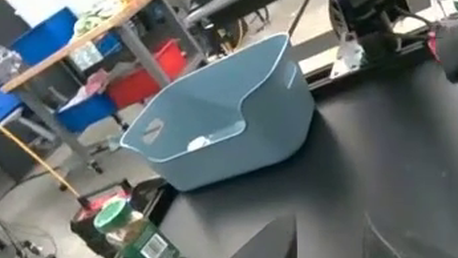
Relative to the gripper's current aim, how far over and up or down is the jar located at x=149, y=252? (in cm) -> Left by 17.8cm; down by 22.6cm.
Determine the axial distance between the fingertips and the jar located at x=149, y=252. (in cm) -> 34.0cm.
